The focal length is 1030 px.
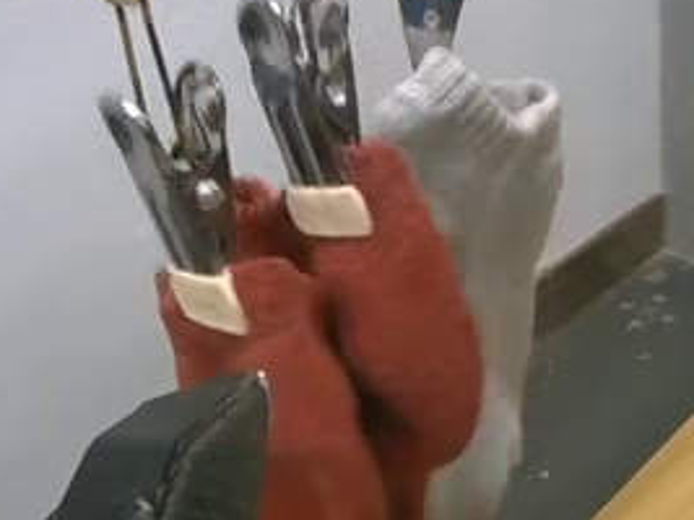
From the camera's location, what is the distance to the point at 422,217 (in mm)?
255

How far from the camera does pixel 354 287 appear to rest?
25.3 centimetres

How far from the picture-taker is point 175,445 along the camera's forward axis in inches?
3.12

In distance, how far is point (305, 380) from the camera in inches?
9.91

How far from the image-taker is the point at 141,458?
78mm

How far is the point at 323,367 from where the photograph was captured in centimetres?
25.5

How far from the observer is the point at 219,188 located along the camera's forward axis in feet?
0.817

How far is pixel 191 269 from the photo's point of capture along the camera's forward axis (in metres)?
0.255

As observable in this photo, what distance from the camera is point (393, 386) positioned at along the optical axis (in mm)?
260
